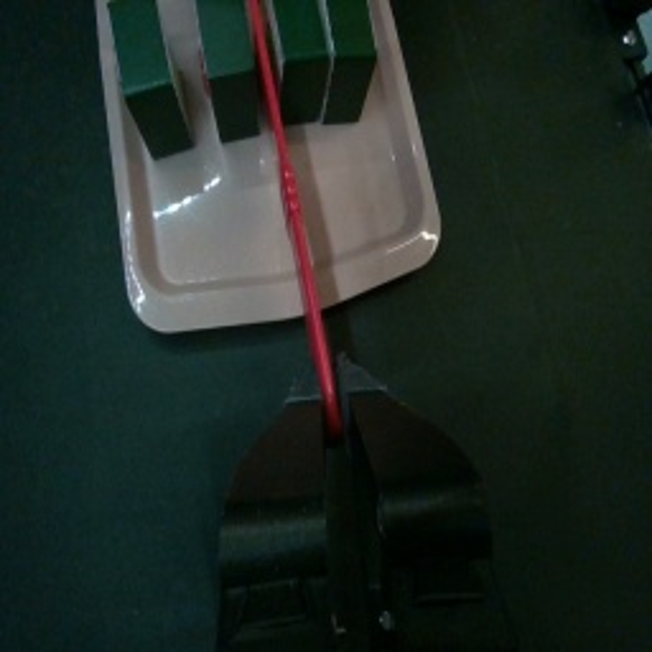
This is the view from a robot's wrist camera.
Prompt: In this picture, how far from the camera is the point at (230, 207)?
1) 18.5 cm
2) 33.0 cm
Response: 1) 18.5 cm

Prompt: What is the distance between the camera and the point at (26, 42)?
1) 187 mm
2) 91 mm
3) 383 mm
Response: 1) 187 mm

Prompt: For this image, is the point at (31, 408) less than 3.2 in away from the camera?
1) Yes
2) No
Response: 2) No

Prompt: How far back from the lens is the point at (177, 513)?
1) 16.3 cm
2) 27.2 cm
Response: 1) 16.3 cm

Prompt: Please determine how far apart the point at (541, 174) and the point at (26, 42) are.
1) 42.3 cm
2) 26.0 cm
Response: 2) 26.0 cm

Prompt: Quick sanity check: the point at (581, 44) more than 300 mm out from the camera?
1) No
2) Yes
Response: 1) No

